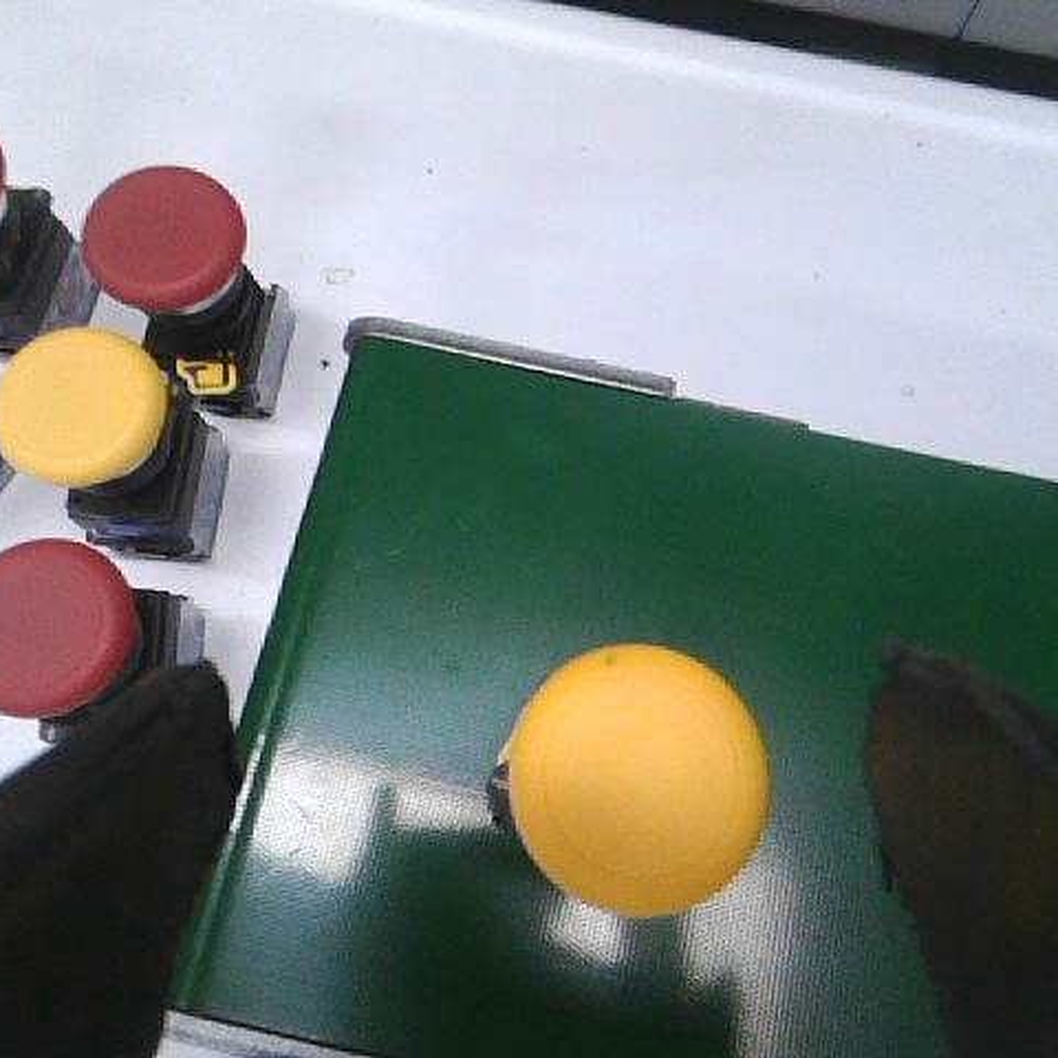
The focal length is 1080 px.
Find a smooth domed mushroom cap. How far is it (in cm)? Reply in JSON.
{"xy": [635, 776], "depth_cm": 15.8}
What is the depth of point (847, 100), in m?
0.364
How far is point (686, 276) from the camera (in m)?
0.341
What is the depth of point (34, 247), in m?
0.291
